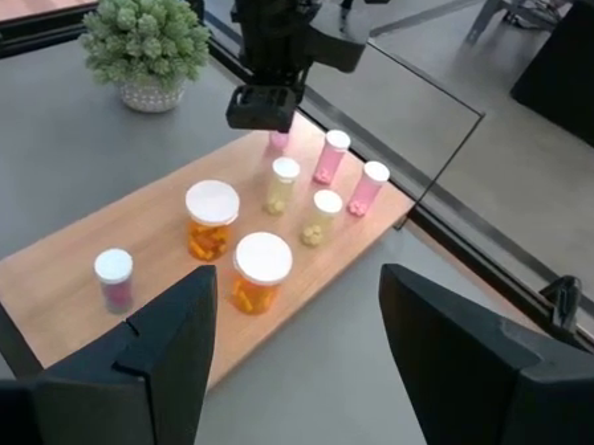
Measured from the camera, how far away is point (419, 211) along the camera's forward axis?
0.528m

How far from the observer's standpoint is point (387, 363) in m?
0.424

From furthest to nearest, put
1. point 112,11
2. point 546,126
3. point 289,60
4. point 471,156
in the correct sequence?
point 546,126 → point 471,156 → point 112,11 → point 289,60

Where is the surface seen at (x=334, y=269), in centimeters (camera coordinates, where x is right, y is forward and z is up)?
(3.6, 42.5, -4.6)

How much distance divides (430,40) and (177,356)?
9.971 ft

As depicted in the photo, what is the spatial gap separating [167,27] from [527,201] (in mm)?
1884

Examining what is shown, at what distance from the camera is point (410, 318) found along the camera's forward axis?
0.297 feet

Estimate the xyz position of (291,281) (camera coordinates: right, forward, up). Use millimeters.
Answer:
(-6, 405, -55)

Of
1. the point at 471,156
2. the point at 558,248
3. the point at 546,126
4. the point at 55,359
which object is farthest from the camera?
the point at 546,126

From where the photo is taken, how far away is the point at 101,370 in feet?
0.193

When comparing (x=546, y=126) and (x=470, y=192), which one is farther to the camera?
(x=546, y=126)

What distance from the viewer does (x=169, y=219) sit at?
413mm

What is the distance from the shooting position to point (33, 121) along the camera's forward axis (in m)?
0.503

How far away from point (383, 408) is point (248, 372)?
4.98 inches

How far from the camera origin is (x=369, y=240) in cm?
45.7

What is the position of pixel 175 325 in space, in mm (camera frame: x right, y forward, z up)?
(-21, 73, -18)

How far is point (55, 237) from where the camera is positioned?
0.374 metres

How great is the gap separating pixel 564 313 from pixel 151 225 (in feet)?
1.497

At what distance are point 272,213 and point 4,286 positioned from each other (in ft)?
0.811

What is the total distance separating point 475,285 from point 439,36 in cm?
270.3

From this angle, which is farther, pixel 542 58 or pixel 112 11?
pixel 542 58

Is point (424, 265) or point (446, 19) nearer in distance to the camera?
point (424, 265)

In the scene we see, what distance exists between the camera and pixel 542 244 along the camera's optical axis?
181.6 centimetres
